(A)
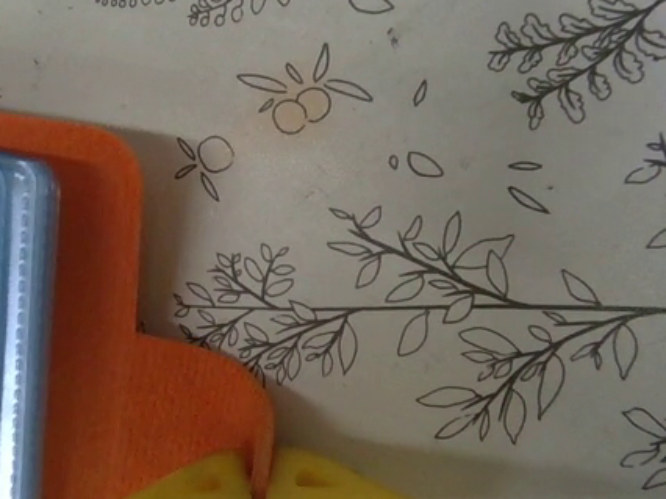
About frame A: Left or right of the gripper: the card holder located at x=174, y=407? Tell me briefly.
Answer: Left, no doubt.
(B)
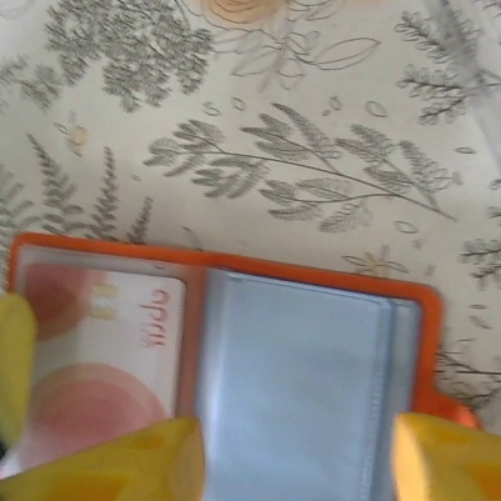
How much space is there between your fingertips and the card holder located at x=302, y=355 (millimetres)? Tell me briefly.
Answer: Roughly 56 mm.
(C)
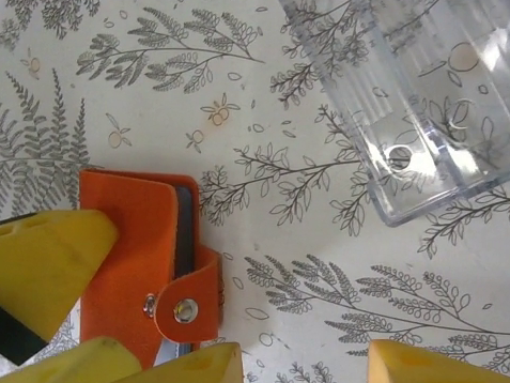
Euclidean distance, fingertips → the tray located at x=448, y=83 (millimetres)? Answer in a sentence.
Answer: That's about 94 mm.
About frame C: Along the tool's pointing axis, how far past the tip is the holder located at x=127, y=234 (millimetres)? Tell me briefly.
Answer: About 92 mm.
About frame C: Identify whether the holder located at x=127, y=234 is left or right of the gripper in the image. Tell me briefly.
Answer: Hmm, left.
